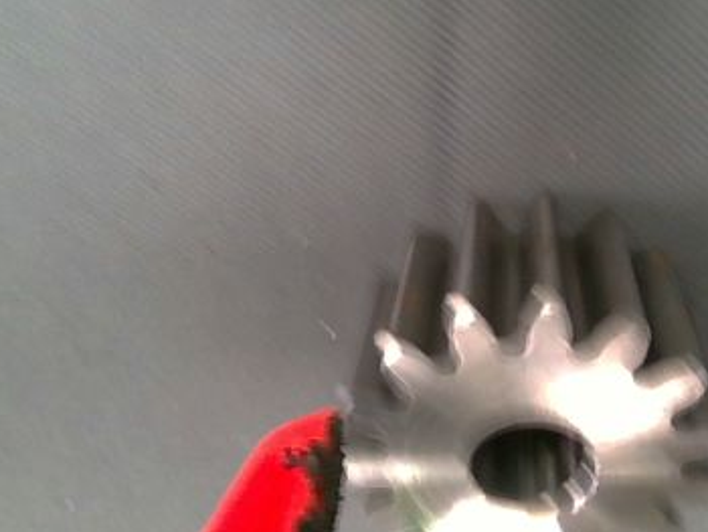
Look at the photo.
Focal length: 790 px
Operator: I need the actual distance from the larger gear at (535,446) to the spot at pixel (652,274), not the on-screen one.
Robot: 3.1 cm
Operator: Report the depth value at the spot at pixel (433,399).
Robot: 9.3 cm
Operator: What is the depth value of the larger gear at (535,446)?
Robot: 10.2 cm
